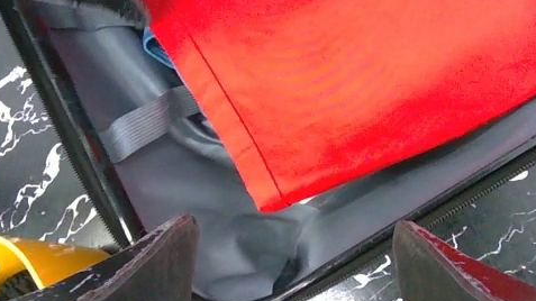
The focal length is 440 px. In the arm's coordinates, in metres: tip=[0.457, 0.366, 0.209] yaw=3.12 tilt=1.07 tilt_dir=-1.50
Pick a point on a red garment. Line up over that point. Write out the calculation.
Red garment: pixel (344, 36)
Where the gripper would land: (327, 244)
Offset right in the picture ~ 0.013 m
Offset up in the picture ~ 0.128 m
Picture right, in the arm's axes = (cos(yaw), sin(yaw)) = (cos(3.12), sin(3.12)) = (-1.000, 0.022)
Picture up, in the arm's axes = (-sin(yaw), cos(yaw)) = (-0.022, -1.000)
Move = offset right * picture right + offset up * picture up = 0.013 * (-1.000, 0.022) + 0.128 * (-0.022, -1.000) = (-0.016, -0.128) m
Goal = tip + move = (0.457, 0.366) + (-0.016, -0.128) = (0.441, 0.238) m
Length of the move = sqrt((-0.016)**2 + (-0.128)**2) = 0.129 m
Lined up before the move (within 0.02 m)? 0.129 >= 0.02, so no
